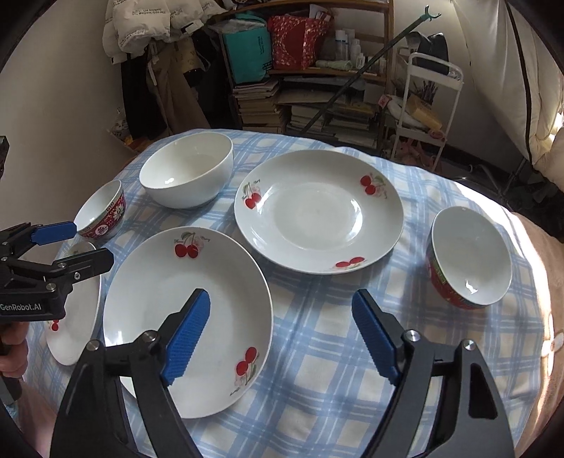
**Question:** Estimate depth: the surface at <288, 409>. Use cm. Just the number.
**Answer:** 13.6

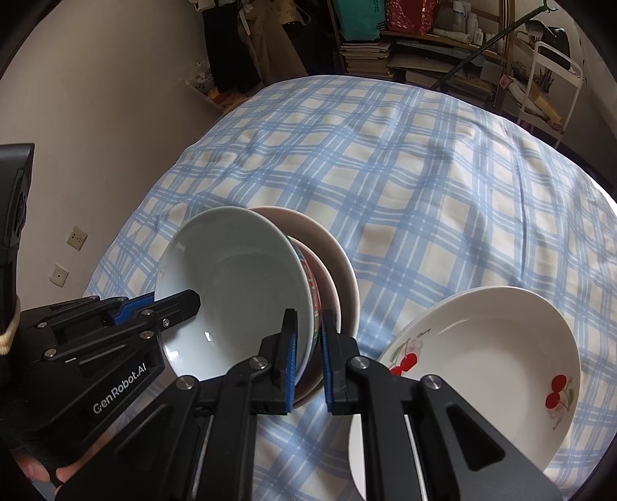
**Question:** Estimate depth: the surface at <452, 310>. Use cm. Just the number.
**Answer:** 13.1

